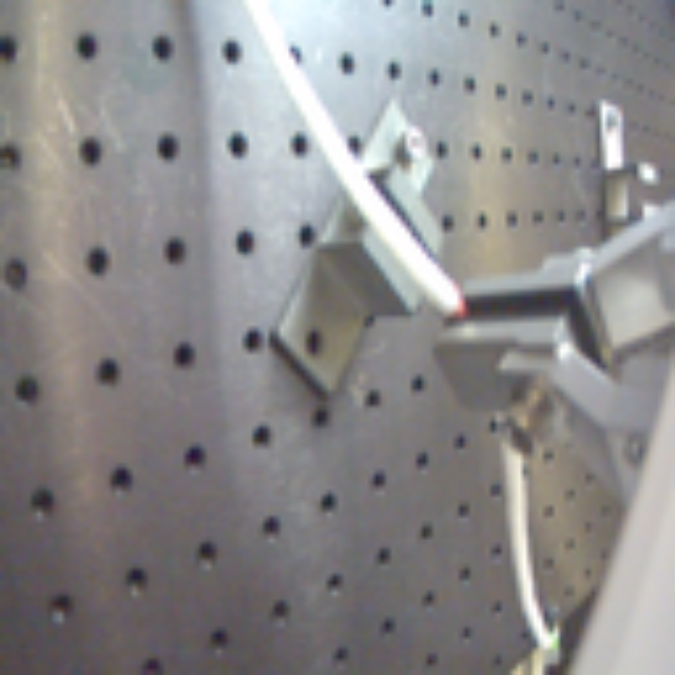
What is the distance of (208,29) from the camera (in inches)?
6.63

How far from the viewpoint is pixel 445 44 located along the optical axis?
238mm

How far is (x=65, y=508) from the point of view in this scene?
14.5 centimetres

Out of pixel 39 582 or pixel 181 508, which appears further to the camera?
pixel 181 508

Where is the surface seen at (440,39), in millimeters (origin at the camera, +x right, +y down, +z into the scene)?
(44, -103, 235)

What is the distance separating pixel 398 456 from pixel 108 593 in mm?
120

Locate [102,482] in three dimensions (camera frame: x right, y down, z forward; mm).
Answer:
(-71, 31, 152)

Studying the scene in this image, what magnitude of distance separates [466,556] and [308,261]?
135mm

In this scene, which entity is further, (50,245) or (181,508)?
(181,508)

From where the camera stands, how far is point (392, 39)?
0.715ft

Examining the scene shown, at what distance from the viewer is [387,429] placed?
0.22 m

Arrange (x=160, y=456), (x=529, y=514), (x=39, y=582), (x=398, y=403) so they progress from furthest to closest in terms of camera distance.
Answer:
(x=529, y=514) → (x=398, y=403) → (x=160, y=456) → (x=39, y=582)

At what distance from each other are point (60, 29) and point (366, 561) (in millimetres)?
180

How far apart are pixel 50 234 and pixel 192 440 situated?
0.07 m

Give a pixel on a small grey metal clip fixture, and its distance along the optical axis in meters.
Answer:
[345,271], 0.193 meters

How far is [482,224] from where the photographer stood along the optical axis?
0.854ft

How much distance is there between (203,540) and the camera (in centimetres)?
17.2

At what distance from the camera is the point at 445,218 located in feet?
0.81
